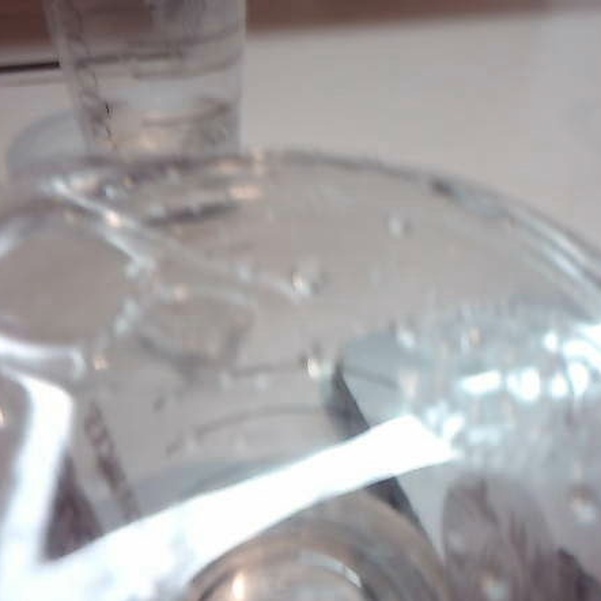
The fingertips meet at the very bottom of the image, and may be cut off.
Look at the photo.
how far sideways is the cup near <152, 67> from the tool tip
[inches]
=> left by 3.1 in
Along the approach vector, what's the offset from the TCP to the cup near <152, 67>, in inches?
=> 7.9 in
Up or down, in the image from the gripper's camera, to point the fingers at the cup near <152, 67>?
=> up
